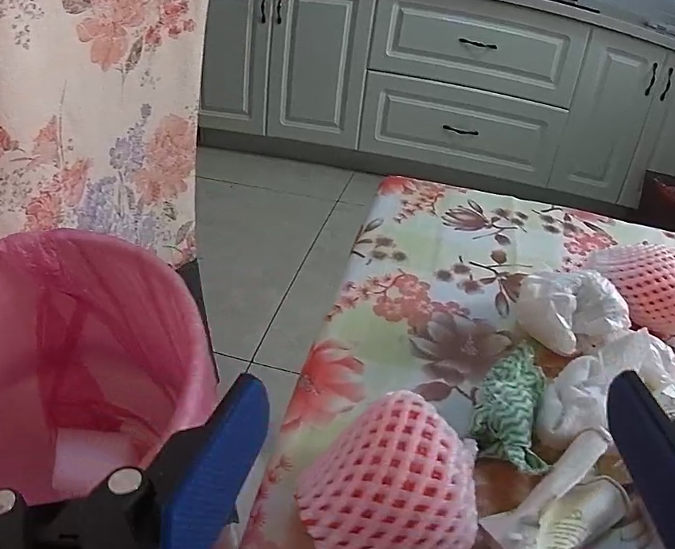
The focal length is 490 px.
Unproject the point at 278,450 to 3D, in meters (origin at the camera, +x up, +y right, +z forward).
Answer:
(-0.104, -0.038, 0.279)

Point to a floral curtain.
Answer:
(3, 6)

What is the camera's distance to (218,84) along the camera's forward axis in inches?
72.52

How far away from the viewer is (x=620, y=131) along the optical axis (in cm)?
150.6

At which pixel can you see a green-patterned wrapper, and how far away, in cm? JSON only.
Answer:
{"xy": [509, 396], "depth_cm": 27.3}

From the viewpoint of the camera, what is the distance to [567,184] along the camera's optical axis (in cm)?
168.5

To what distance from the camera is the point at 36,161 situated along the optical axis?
0.380 meters

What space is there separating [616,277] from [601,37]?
56.51 inches

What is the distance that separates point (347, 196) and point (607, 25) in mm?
1104

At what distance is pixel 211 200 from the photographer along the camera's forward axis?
5.604ft

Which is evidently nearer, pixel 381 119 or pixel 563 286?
pixel 563 286

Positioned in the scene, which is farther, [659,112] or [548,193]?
[548,193]

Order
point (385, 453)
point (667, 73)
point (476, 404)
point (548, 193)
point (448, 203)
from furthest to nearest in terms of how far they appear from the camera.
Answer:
1. point (548, 193)
2. point (667, 73)
3. point (448, 203)
4. point (476, 404)
5. point (385, 453)

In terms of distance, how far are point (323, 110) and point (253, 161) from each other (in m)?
0.365

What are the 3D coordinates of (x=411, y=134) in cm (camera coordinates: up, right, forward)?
(51.7, 26.4, 175.1)

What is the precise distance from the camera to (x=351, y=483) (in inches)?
7.91

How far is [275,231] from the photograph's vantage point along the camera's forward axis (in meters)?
1.568

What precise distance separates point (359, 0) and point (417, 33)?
0.238 meters

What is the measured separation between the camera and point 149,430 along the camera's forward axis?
0.396 m
